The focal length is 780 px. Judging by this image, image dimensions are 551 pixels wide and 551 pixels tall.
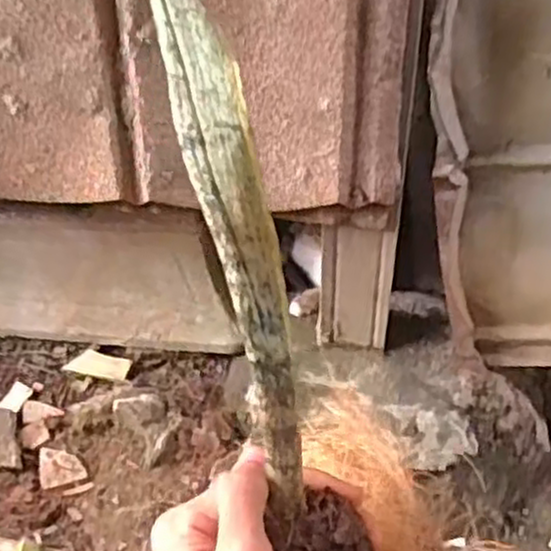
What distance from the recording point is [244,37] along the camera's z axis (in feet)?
2.125

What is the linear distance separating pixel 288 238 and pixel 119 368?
265 millimetres

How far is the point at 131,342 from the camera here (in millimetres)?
971

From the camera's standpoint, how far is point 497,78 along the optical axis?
0.742 metres

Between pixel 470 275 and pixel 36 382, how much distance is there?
549 mm

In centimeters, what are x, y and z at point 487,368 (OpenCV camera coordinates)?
(24.0, 10.6, 89.2)

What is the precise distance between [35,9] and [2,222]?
15.24 inches

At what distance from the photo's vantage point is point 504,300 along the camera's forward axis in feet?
2.847

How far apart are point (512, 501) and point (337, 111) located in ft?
1.594

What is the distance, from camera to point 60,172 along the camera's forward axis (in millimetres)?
738

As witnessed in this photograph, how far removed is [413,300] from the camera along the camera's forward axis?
37.48 inches

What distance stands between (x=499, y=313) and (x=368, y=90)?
0.334 meters

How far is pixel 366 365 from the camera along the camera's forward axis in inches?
34.90

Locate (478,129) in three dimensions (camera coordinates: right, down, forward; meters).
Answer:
(0.196, -0.140, 0.769)

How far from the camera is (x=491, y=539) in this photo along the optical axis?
2.750 feet

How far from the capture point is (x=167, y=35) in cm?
27.9

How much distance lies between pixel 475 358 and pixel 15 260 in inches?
22.74

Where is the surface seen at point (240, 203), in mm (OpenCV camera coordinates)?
(-13, -25, 281)
